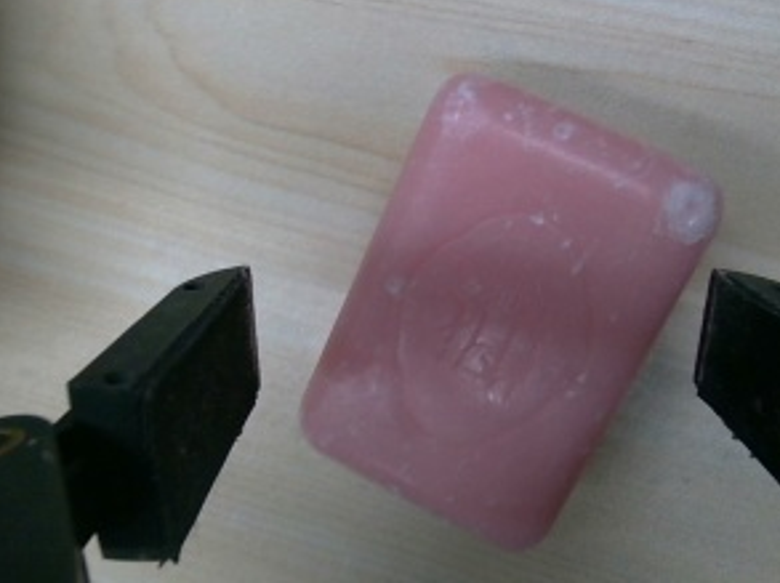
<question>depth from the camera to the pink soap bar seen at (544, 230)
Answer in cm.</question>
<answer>9.7 centimeters</answer>
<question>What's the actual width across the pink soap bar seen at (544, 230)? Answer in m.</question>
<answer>0.051 meters</answer>
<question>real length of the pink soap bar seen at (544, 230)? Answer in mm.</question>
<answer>76 millimeters</answer>
